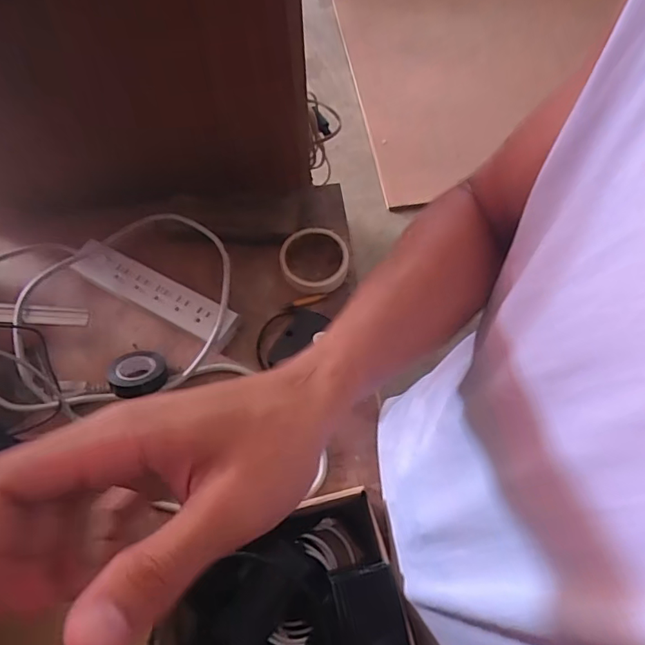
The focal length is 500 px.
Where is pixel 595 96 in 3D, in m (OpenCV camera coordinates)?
(0.136, -0.113, 0.247)

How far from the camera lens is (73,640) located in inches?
5.83

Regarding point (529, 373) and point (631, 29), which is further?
point (529, 373)

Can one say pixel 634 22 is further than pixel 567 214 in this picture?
No

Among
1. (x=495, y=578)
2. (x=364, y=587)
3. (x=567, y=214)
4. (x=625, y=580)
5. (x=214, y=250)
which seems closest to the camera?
(x=625, y=580)

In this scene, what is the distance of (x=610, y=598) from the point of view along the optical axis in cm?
22.8

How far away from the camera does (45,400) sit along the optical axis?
0.570 m

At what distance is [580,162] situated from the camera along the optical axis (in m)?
0.262

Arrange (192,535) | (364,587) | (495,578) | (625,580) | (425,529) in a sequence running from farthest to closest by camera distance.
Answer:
1. (364,587)
2. (425,529)
3. (495,578)
4. (625,580)
5. (192,535)

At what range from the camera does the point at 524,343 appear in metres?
0.288

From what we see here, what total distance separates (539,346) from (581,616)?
132 millimetres

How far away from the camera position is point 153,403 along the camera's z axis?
198 millimetres

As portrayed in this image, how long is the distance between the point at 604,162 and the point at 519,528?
0.671 ft

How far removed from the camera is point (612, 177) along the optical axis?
0.780 ft

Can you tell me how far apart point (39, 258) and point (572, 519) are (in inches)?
26.94

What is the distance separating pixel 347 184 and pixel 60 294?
136.0 cm

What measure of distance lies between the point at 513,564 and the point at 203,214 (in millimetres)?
541

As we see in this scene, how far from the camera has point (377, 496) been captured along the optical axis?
1.801 ft

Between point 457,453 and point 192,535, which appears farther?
point 457,453

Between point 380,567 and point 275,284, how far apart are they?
0.358 meters

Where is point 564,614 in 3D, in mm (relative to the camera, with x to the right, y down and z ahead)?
(122, 147, 255)

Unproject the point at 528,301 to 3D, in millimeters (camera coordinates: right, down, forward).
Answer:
(120, -13, 292)

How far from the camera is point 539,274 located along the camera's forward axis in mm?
288
